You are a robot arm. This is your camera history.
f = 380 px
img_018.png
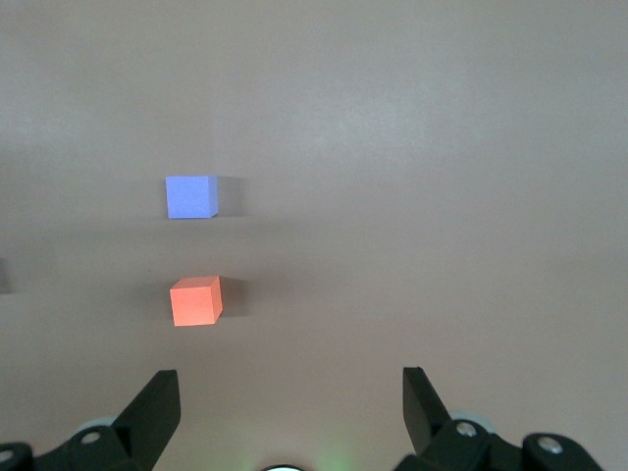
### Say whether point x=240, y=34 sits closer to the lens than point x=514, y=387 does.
yes

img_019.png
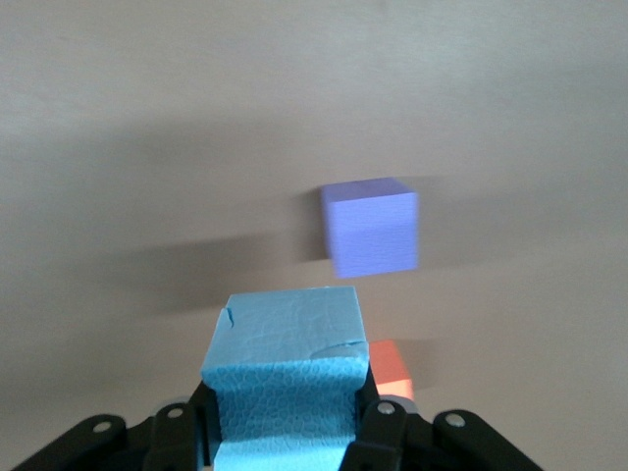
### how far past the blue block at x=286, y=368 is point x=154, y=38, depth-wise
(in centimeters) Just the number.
14

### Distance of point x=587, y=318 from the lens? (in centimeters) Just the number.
39

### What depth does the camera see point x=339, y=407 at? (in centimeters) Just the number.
13

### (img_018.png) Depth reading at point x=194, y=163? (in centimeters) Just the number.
59

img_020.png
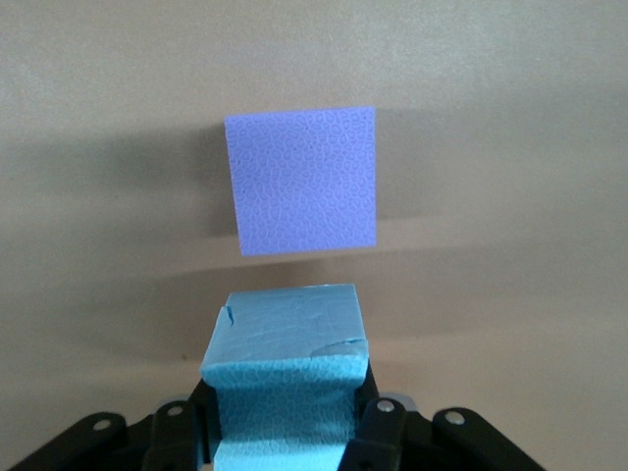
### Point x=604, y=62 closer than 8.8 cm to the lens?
no

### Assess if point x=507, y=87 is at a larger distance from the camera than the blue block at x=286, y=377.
yes

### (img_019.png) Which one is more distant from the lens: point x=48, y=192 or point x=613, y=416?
point x=613, y=416

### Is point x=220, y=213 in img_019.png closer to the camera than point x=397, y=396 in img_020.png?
no

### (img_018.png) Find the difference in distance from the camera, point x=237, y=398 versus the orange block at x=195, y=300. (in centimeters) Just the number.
10

